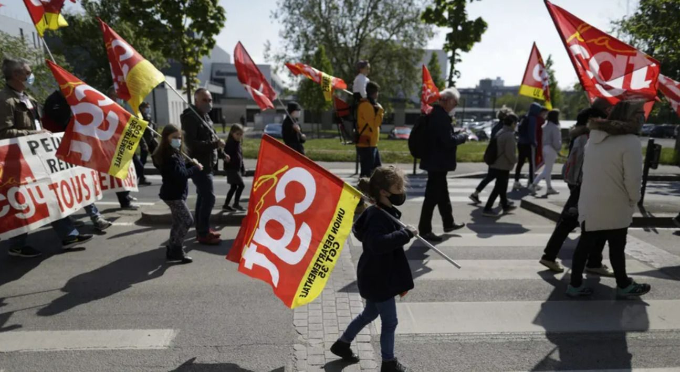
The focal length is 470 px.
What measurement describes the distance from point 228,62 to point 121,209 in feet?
248

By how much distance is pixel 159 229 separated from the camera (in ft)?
23.4

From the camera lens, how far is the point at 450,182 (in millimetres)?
12461

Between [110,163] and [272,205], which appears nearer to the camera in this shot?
[272,205]

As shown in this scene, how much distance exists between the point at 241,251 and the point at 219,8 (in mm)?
13898

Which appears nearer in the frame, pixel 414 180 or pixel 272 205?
pixel 272 205

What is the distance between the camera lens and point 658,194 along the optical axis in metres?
11.0

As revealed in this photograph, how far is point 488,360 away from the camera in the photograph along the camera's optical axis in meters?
3.49

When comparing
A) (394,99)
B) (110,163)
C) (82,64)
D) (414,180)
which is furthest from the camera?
(394,99)

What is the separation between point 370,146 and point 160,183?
20.1 feet

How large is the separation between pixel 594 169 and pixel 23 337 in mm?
5132

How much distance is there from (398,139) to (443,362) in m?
33.6

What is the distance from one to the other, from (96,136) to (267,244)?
2598 millimetres

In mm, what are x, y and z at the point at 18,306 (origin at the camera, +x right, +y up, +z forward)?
(-2975, -1118, 4355)

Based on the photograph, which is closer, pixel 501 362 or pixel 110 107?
pixel 501 362

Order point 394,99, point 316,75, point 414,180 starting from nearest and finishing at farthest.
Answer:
point 316,75
point 414,180
point 394,99

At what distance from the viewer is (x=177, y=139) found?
17.1ft

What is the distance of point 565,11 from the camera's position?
16.9ft

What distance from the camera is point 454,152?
20.8ft

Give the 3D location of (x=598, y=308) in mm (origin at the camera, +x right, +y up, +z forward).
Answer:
(2428, -1150, 4422)

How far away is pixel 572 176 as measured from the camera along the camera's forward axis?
545cm

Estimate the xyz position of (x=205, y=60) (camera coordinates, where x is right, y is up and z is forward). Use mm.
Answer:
(-18207, 16998, 63719)

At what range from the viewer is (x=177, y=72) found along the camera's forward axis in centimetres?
5462
